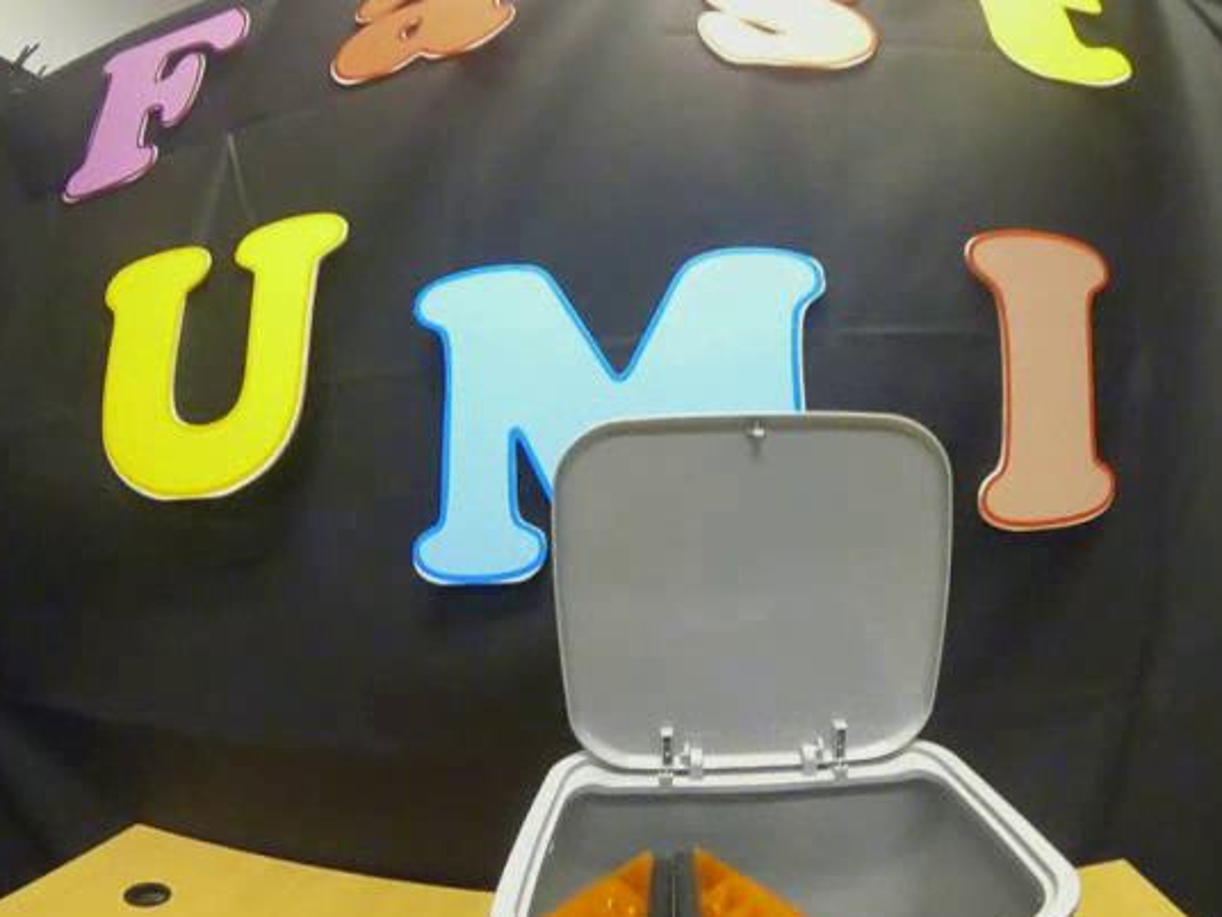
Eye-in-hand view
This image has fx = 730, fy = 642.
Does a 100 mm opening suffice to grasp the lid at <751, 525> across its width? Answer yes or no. no
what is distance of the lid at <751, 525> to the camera 0.340 m
